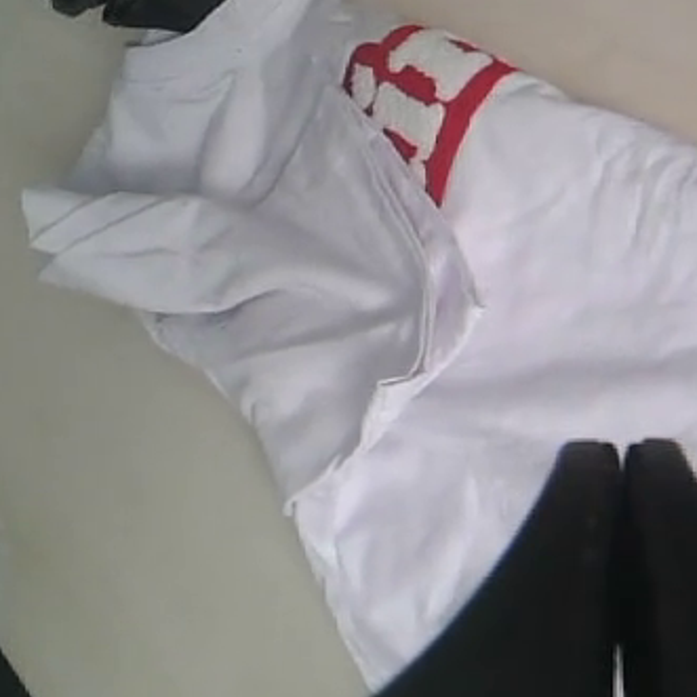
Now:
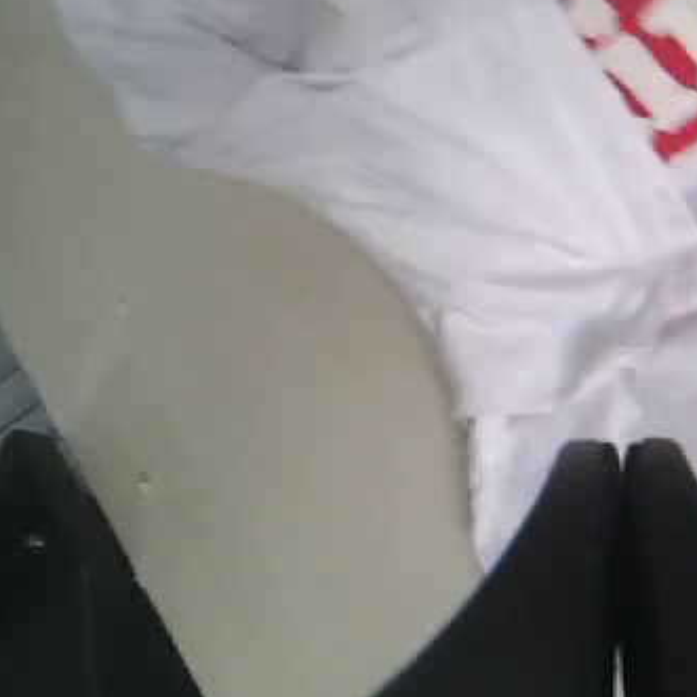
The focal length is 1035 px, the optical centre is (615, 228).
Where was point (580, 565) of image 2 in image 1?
on the gripper
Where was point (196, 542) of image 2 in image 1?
[44, 575]
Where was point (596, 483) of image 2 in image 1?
on the gripper
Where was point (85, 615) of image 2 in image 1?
out of view
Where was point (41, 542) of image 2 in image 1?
out of view
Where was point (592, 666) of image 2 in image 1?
on the gripper
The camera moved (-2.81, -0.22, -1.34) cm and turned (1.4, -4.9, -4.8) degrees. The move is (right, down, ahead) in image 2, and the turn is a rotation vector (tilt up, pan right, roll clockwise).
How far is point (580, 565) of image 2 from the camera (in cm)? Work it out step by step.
Match in image 1: it moves with the camera, so can't triangulate
Depth: about 8.8 cm
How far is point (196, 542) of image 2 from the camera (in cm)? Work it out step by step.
Match in image 1: (44, 575)
Lens distortion: too large to triangulate
Depth: about 50.9 cm
